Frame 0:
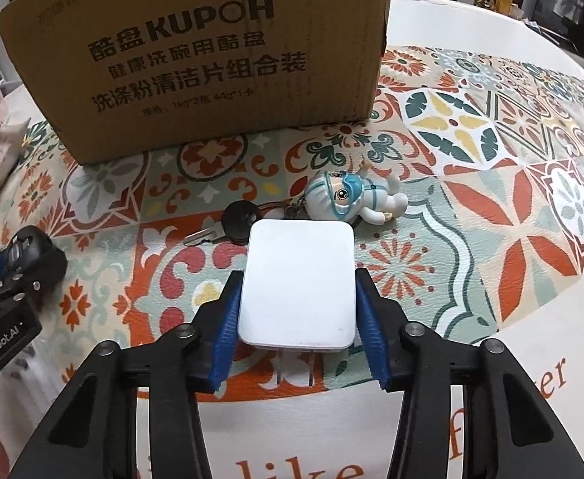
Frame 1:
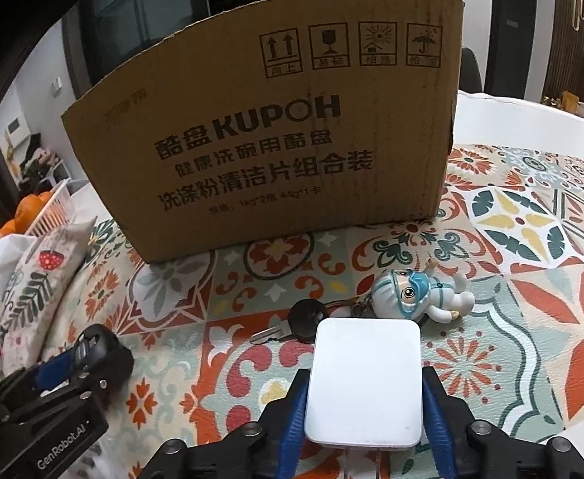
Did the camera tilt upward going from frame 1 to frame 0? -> no
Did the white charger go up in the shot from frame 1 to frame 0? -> yes
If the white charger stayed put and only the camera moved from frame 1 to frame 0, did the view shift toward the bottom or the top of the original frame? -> the bottom
